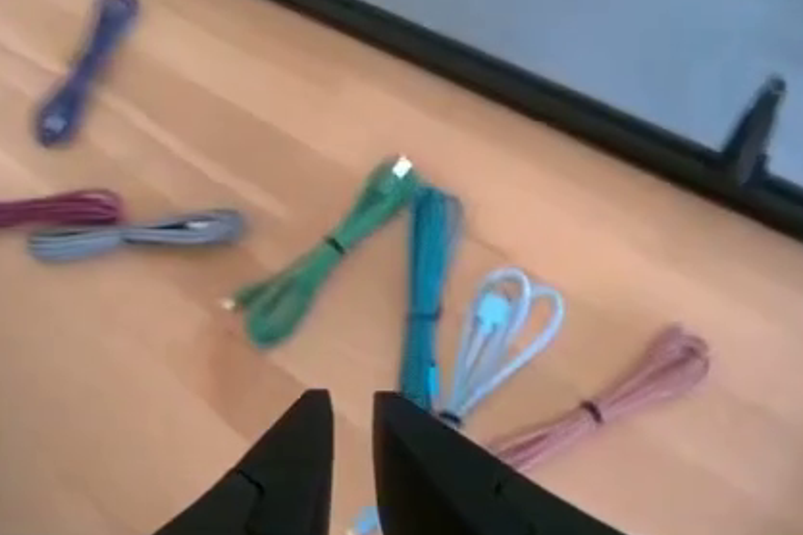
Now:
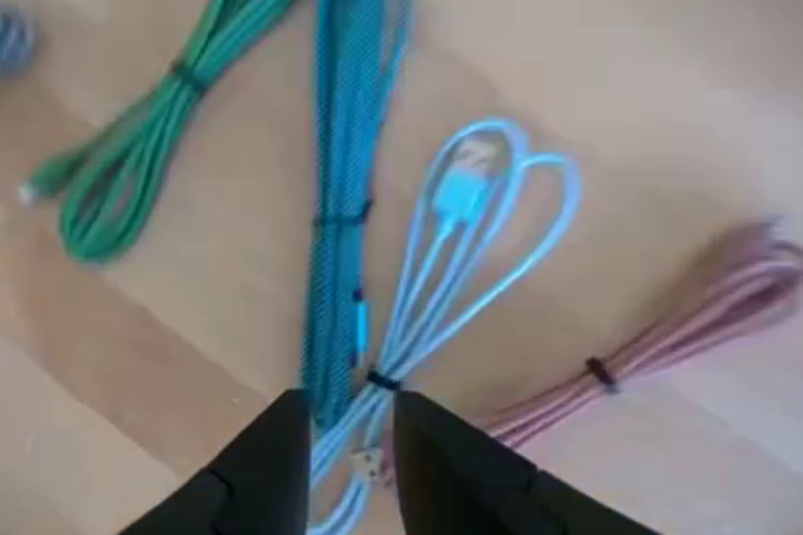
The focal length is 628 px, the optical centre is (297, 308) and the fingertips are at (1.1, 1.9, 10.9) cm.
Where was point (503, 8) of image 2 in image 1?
[512, 219]
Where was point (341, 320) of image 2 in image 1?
[422, 374]
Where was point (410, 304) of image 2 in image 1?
[464, 369]
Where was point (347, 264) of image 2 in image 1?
[426, 342]
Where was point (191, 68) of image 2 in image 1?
[335, 239]
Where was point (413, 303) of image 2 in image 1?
[466, 368]
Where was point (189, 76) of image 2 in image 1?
[334, 243]
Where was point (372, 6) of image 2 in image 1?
[440, 214]
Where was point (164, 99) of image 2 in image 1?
[319, 254]
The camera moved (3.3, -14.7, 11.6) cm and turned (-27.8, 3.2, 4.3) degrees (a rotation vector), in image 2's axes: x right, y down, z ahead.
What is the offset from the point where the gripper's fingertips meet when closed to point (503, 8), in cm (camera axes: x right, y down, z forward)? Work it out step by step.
Same point in image 1: (512, 219)
Lens distortion: small
With the camera's turn undone = (512, 219) rotated by (27.8, -3.2, -4.3) degrees = (495, -160)
Disparity in y = -160 − 8 = -168 px
Pixels from centre = -160 − 308 = -468 px
Depth = (focal length × move down − pixels from centre × move ahead) ÷ disparity = (628 × (-14.7) − (-468) × 11.6) ÷ (-168) = (-9231.6 − (-5428.8)) ÷ (-168) = -3802.8 ÷ (-168) = 22.6 cm
Right of the camera = (x − centre x) × depth ÷ focal length = (503 − 297) × 22.6 ÷ 628 = 7.4 cm
Down from the camera = (y − centre y) × depth ÷ focal length = (8 − 308) × 22.6 ÷ 628 = -10.8 cm
Offset = (right, down, depth) − fingertips = (7.4, -10.8, 22.6) − (1.1, 1.9, 10.9) = (6.3, -12.7, 11.7) cm
Would the fingertips close on that exact spot? no
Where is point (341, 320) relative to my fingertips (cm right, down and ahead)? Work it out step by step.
Same point in image 1: (422, 374)
Lens distortion: small
With the camera's turn undone = (422, 374) rotated by (27.8, -3.2, -4.3) degrees = (386, 49)
Disparity in y = 49 − 320 = -271 px
Pixels from centre = 49 − 308 = -259 px
Depth = (focal length × move down − pixels from centre × move ahead) ÷ disparity = (628 × (-14.7) − (-259) × 11.6) ÷ (-271) = (-9231.6 − (-3004.4)) ÷ (-271) = -6227.2 ÷ (-271) = 23.0 cm
Right of the camera = (x − centre x) × depth ÷ focal length = (341 − 297) × 23.0 ÷ 628 = 1.6 cm
Down from the camera = (y − centre y) × depth ÷ focal length = (320 − 308) × 23.0 ÷ 628 = 0.4 cm
Offset = (right, down, depth) − fingertips = (1.6, 0.4, 23.0) − (1.1, 1.9, 10.9) = (0.5, -1.5, 12.1) cm
Would the fingertips close on that exact spot? no
